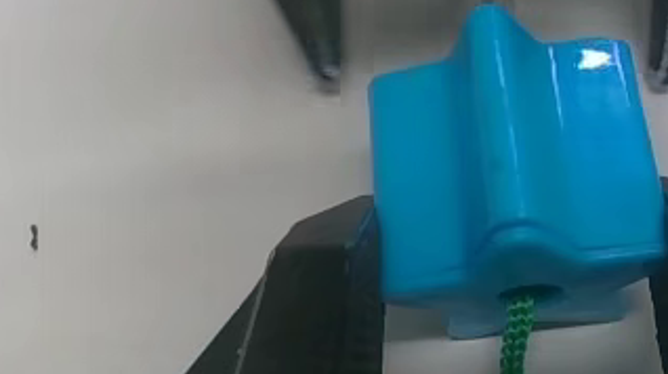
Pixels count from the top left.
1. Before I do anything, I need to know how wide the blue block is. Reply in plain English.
The blue block has a width of 30 mm.
